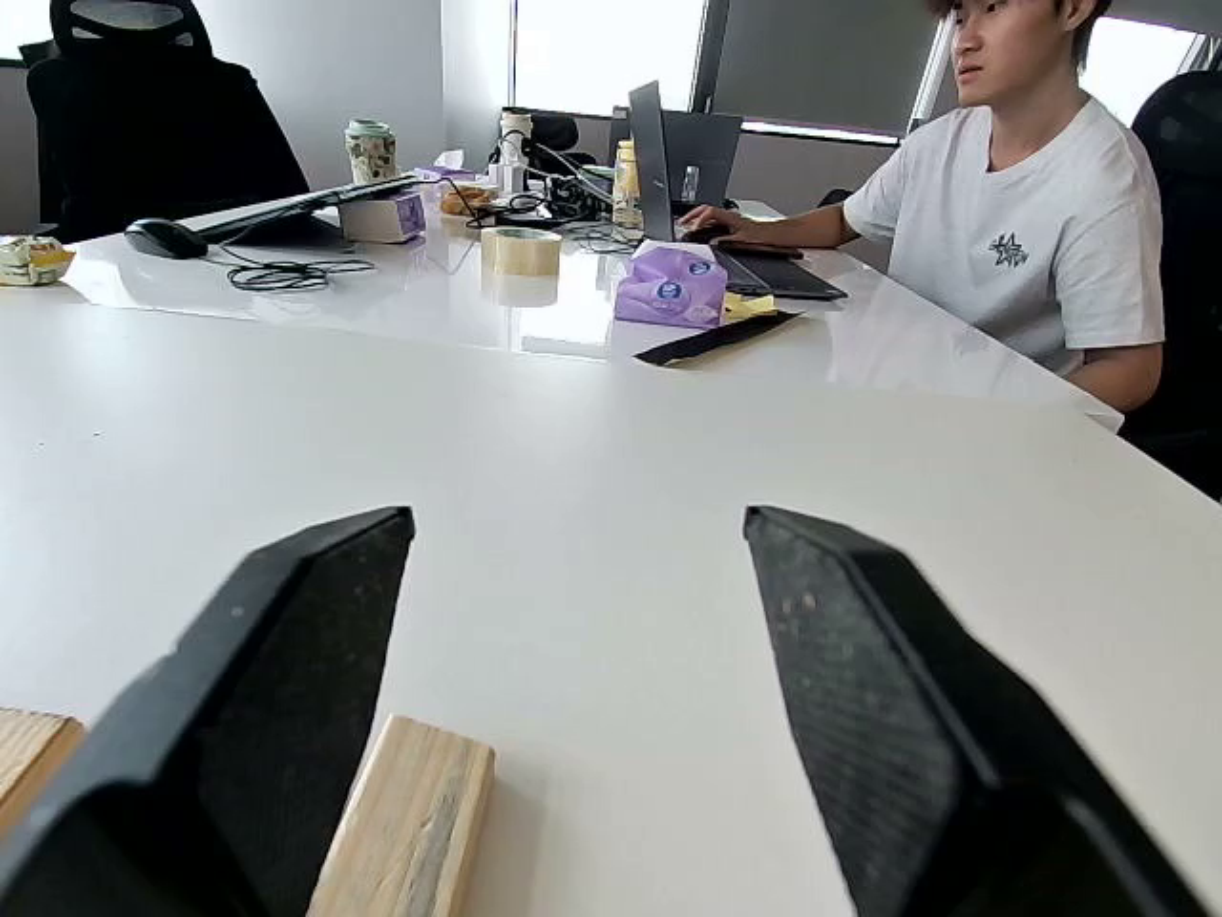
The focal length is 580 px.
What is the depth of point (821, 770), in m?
0.075
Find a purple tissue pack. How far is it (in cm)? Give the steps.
Pixel: (676, 281)
Edges: (624, 278), (725, 290)
Apparent size = sqrt((725 - 624)^2 + (290 - 278)^2) = 102 px
Physical size ≈ 10.4 cm
Distance from the camera = focal length * physical size / apparent size = 580 * 10.4 / 102 = 59.1 cm
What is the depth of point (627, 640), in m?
0.227
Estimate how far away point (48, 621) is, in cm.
21.9
